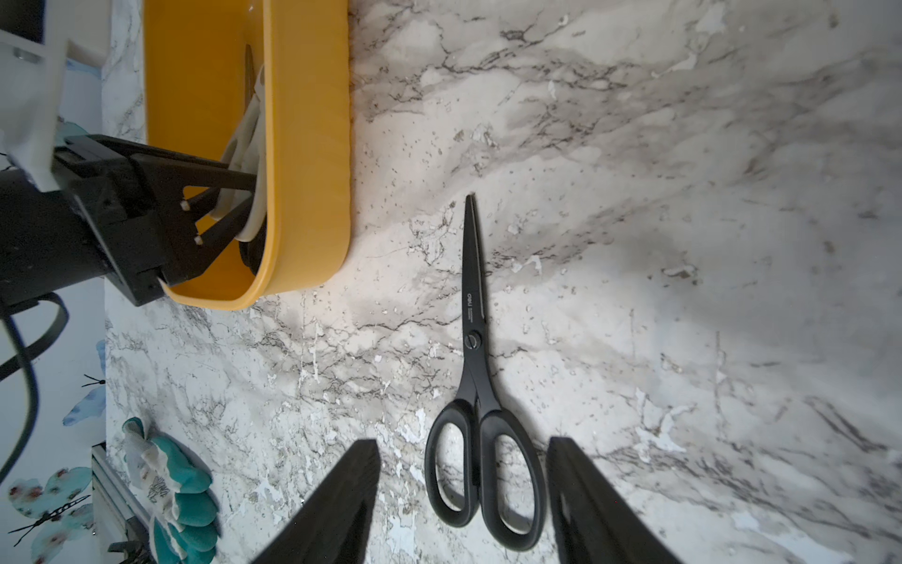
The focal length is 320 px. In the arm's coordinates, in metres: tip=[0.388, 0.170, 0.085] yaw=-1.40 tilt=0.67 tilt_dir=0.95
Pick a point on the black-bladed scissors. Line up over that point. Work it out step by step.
Black-bladed scissors: at (490, 421)
Spot straight below the gripper: (529, 383)
Error right in the picture ≈ -0.018 m
Error up in the picture ≈ -0.019 m
Picture right, in the arm's axes = (cos(yaw), sin(yaw)) = (cos(-1.40), sin(-1.40)) = (0.170, -0.985)
Picture up, in the arm's axes = (-sin(yaw), cos(yaw)) = (0.985, 0.170)
Move = error right × picture right + error up × picture up = -0.018 × (0.170, -0.985) + (-0.019) × (0.985, 0.170) = (-0.022, 0.014) m
New position = tip + move = (0.388, 0.170) + (-0.022, 0.014) = (0.366, 0.184) m
Length of the move = √((-0.022)² + 0.014²) = 0.026 m
Lined up already (within 0.02 m)? 0.026 ≥ 0.02, so no
